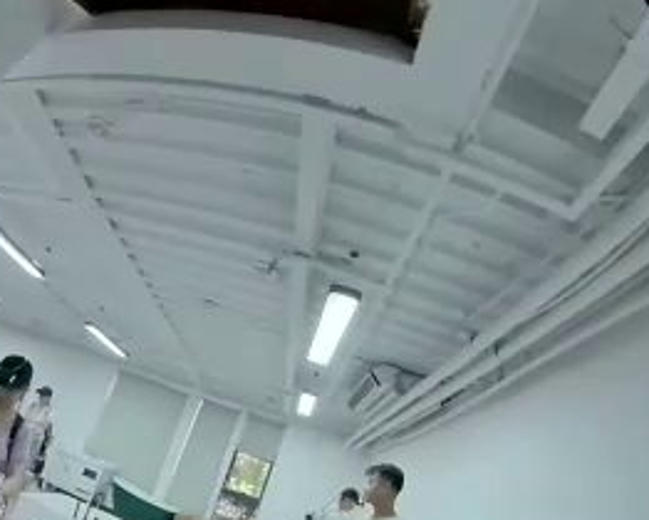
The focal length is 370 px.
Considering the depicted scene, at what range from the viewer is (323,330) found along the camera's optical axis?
101.46 inches

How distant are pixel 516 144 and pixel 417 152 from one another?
46.5cm

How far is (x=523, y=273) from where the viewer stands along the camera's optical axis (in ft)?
6.80

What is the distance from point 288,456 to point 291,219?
10.594 feet

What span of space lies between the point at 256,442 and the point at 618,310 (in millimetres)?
3987

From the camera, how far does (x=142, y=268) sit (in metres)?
3.33

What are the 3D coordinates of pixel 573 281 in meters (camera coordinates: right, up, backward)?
(1.089, -0.027, -1.562)

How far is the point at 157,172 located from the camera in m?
2.30

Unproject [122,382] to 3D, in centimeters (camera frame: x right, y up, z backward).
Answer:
(-243.4, -134.4, -393.8)

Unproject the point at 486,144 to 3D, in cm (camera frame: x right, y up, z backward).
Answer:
(65.0, 49.1, -156.8)

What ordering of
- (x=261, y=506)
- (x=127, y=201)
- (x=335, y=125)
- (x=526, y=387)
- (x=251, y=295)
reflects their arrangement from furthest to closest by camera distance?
(x=261, y=506), (x=251, y=295), (x=127, y=201), (x=526, y=387), (x=335, y=125)

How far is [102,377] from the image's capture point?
382.8 centimetres

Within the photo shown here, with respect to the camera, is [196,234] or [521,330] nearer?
[521,330]

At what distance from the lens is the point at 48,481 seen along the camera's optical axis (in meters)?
3.54

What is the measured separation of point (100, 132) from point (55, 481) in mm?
4454

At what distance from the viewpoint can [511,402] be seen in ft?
7.63

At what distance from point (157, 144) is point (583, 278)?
2.24 m

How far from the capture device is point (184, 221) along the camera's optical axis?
264.6 cm

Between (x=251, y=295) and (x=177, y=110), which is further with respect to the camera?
(x=251, y=295)

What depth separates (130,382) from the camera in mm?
3957

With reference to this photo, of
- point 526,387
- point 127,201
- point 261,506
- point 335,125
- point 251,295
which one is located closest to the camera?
point 335,125

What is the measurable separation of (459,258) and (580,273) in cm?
77.5

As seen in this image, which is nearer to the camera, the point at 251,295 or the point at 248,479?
the point at 251,295
